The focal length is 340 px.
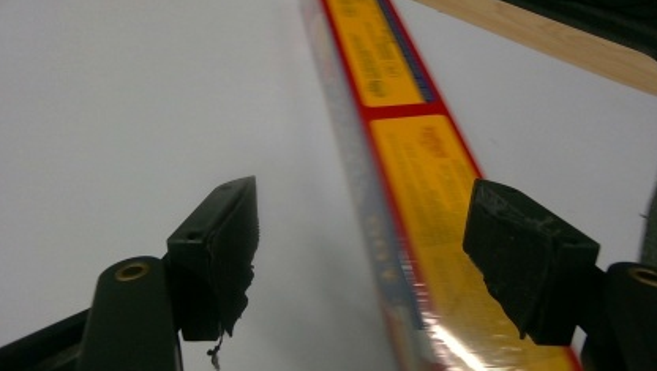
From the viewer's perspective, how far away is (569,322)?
7.1 centimetres

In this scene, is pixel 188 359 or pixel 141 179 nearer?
pixel 188 359

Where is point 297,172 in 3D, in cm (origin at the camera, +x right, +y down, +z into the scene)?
(-2.0, -0.8, 22.7)

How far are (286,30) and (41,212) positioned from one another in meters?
0.23

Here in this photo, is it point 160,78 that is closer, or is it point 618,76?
point 160,78

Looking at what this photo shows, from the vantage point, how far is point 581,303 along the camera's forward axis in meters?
0.07

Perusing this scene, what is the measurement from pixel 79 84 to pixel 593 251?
1.071 ft

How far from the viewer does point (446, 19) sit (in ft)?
1.08

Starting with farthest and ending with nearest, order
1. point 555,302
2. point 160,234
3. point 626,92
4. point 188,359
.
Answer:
1. point 626,92
2. point 160,234
3. point 188,359
4. point 555,302

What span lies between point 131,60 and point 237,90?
9.6 cm

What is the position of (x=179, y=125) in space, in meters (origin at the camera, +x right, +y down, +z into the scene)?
(-0.107, -0.043, 0.245)

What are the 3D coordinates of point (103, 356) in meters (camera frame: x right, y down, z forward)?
(-0.032, 0.025, 0.049)

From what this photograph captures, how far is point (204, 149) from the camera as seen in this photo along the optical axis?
9.24 inches

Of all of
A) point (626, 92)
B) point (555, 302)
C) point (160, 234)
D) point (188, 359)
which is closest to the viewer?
point (555, 302)

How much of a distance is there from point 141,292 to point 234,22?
0.31 metres

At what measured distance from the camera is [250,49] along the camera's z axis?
0.962ft

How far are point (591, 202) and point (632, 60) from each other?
0.727 feet

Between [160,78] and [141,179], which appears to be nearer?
[141,179]

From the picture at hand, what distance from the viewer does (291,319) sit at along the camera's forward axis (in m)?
0.18

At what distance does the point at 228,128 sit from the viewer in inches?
9.65

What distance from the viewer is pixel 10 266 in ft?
0.61

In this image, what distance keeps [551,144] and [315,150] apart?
17.3 centimetres

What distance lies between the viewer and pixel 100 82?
0.869 ft
